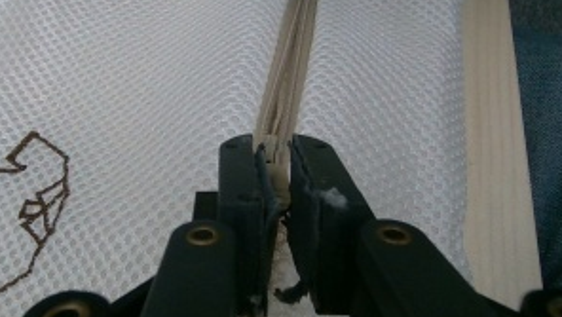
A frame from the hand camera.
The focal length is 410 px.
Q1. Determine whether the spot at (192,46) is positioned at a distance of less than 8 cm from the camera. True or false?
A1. false

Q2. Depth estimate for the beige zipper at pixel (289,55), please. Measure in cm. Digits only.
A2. 17.1

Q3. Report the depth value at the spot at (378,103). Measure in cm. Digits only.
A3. 16.1

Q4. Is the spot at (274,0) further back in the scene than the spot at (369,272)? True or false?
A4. true

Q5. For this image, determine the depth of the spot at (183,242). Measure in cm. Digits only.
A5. 6.9

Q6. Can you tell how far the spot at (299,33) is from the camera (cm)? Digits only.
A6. 17.6

